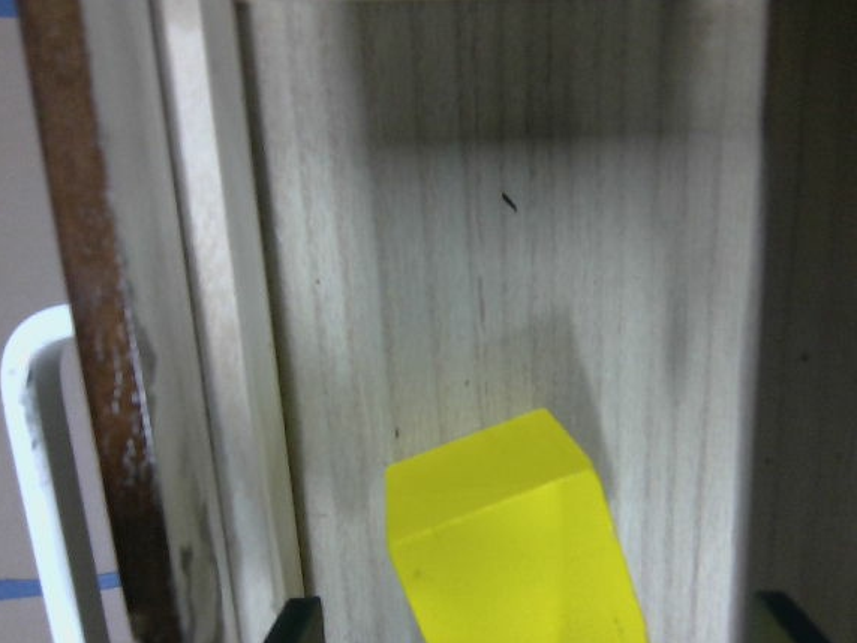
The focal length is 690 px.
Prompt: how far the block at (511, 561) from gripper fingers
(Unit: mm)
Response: 15 millimetres

